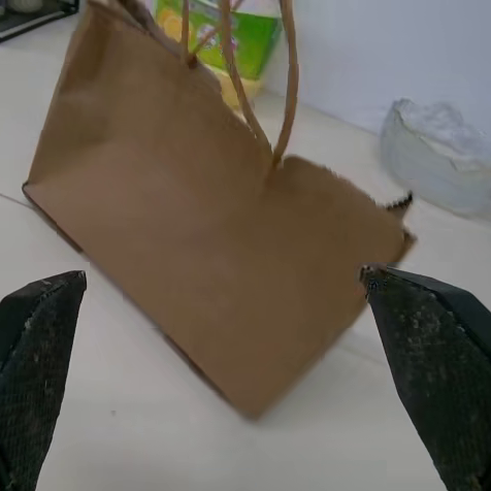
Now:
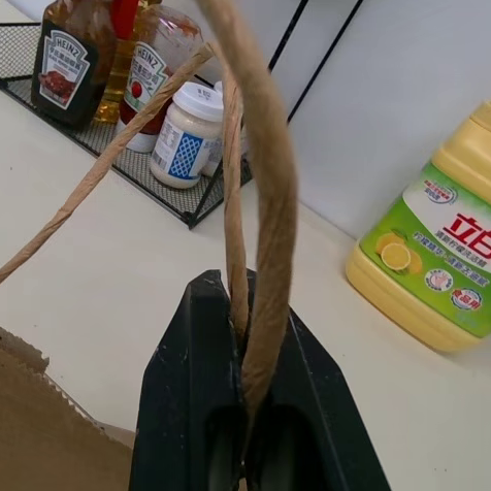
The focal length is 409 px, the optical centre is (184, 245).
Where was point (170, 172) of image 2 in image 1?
out of view
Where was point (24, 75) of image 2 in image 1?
out of view
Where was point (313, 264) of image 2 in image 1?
hidden
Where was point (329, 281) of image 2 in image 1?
hidden
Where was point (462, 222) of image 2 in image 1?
out of view
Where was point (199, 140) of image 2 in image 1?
out of view
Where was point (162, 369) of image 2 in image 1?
on the gripper
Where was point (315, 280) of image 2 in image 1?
hidden
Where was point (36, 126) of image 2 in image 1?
out of view
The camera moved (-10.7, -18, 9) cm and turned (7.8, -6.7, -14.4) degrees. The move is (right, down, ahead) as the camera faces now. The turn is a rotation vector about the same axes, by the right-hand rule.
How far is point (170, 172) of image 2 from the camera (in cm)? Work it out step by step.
Match in image 1: out of view, so can't triangulate
Estimated depth ≈ 41.8 cm
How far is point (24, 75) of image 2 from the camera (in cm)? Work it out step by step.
Match in image 1: out of view, so can't triangulate
Estimated depth ≈ 48.0 cm
